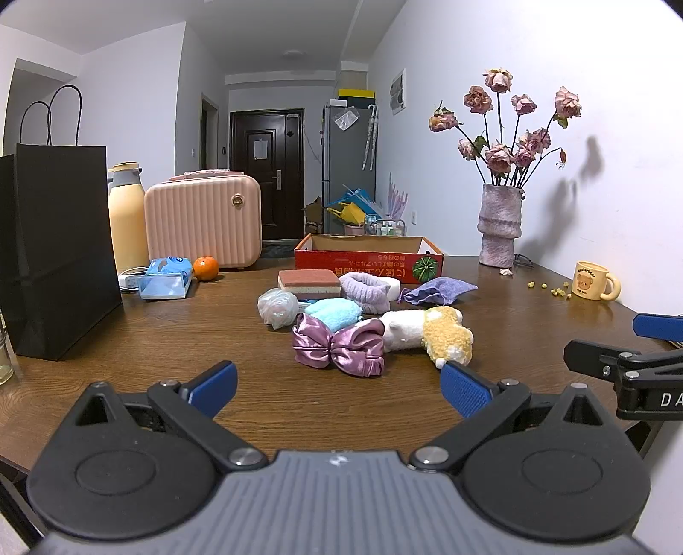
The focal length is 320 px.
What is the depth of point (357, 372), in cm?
35.9
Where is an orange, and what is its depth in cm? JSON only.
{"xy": [205, 267], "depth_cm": 68.3}
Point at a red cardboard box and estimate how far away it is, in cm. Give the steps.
Location: (413, 261)
Opposite edges: (294, 257), (443, 261)
Size in pixels = √((443 − 294)² + (261 − 257)²) = 149 px
Real size ≈ 32.4 cm
Distance = focal length × real size / size in pixels = 320 × 32.4 / 149 = 69.6 cm
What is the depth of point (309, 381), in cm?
35.7
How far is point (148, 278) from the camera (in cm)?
55.4
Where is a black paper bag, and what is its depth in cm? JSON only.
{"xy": [67, 291], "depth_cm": 37.5}
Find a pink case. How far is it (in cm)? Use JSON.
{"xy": [195, 214], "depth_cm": 71.1}
